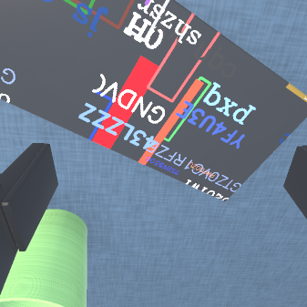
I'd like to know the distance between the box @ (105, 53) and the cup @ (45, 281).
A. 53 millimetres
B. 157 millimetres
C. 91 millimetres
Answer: B. 157 millimetres
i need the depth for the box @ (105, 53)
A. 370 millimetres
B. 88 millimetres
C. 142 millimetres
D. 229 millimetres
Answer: C. 142 millimetres
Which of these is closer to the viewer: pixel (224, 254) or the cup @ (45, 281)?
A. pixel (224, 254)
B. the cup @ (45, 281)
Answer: B. the cup @ (45, 281)
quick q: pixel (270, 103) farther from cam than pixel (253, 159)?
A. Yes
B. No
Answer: B. No
